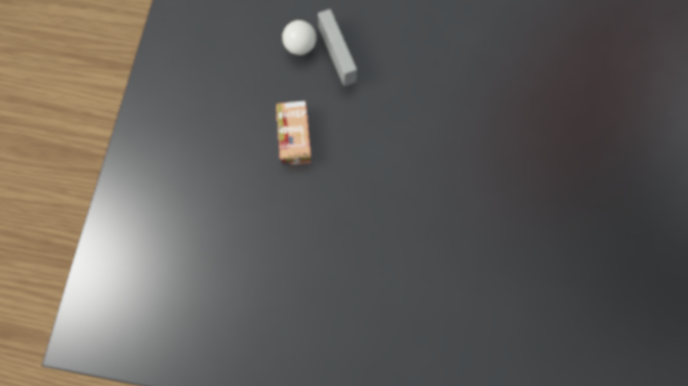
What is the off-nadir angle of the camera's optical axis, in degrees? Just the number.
16

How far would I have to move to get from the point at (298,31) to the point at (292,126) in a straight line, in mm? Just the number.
124

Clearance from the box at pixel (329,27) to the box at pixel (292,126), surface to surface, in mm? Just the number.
59

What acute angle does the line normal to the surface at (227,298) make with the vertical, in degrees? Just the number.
0

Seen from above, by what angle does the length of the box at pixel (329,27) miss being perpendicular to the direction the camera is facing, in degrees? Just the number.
69

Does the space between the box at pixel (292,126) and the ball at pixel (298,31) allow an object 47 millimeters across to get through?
yes

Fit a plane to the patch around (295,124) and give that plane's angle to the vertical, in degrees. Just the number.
90

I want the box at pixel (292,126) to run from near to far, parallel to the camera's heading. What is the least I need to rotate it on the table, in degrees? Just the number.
9

